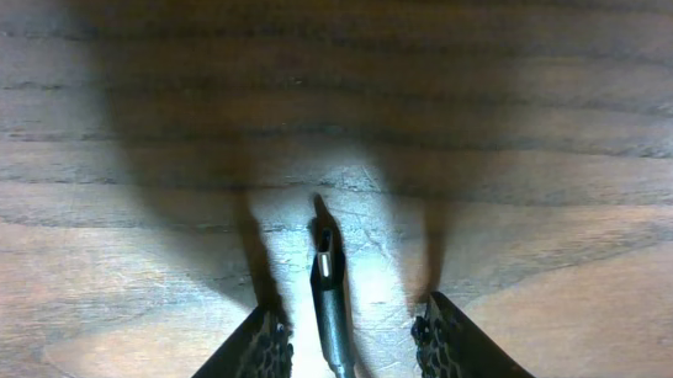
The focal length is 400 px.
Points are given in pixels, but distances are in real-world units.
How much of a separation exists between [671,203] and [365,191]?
0.227ft

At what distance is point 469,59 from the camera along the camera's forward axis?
65 millimetres

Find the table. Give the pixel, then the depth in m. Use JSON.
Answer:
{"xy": [342, 91], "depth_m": 0.066}

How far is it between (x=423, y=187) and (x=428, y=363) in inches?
1.50

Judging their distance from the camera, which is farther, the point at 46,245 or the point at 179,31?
the point at 46,245

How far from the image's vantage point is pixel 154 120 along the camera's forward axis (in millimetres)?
66

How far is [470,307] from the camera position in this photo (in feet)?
0.337

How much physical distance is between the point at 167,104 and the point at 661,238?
0.111m

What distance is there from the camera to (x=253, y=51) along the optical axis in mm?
61

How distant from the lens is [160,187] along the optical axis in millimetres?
73

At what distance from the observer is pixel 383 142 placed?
72mm

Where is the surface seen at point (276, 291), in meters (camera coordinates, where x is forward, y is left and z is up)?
(0.093, 0.014, -0.024)

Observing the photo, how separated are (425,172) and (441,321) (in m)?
0.029

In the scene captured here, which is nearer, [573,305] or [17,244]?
[17,244]

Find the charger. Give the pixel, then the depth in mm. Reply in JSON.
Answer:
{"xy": [328, 281], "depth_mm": 87}

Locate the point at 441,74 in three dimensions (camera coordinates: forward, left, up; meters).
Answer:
(0.066, -0.017, 0.019)

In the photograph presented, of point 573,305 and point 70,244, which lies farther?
point 573,305

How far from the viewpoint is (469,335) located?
0.072 meters

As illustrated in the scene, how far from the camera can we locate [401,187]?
0.078 meters
